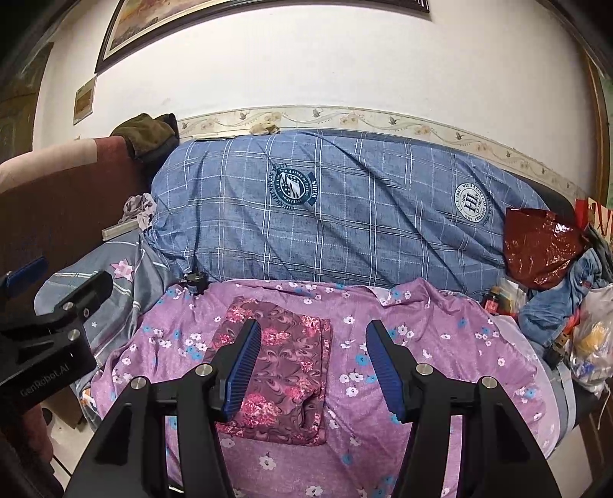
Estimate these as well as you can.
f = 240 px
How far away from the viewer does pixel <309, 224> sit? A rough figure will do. 65 cm
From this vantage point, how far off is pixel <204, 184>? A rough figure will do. 65 cm
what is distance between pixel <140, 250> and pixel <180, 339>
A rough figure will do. 37 cm
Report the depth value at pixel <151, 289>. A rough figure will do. 54 cm
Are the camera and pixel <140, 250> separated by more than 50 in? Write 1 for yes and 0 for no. 0
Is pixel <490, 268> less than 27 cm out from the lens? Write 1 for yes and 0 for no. 0
